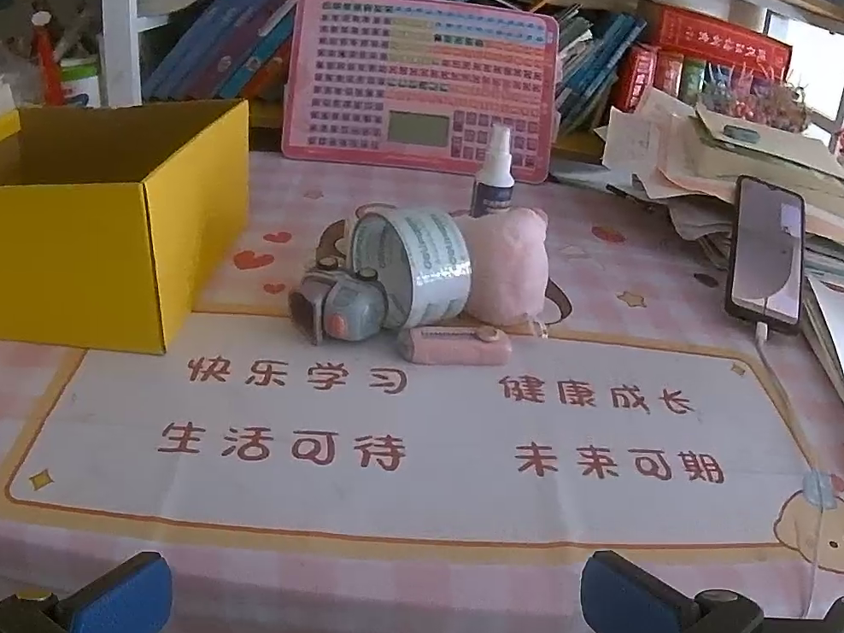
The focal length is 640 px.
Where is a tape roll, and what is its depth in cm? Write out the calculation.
Location: (416, 251)
Edges: (409, 208), (409, 327)
Apparent span = 327 - 208 = 119 px
Physical span ≈ 7.7 cm
Depth = focal length × physical span / apparent span = 640 × 7.7 / 119 = 41.4 cm
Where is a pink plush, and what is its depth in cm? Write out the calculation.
Location: (506, 243)
Edges: (500, 211), (511, 325)
Apparent span = √((511 - 500)² + (325 - 211)²) = 115 px
Physical span ≈ 7.9 cm
Depth = focal length × physical span / apparent span = 640 × 7.9 / 115 = 44.0 cm
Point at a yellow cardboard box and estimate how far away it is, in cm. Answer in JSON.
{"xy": [60, 224], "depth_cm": 33.6}
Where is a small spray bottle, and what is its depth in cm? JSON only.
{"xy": [491, 193], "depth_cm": 49.5}
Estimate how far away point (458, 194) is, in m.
0.656
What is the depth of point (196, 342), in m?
0.414
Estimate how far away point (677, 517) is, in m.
0.322
